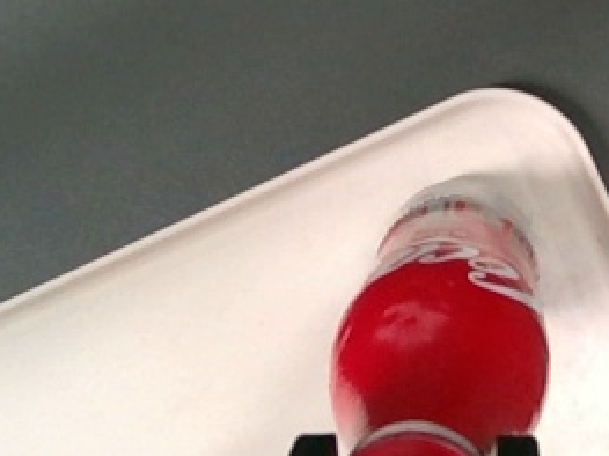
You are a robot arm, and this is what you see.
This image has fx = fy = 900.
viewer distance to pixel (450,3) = 30 cm
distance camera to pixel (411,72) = 31 cm
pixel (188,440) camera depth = 35 cm
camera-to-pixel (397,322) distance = 17 cm
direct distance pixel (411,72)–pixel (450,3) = 3 cm
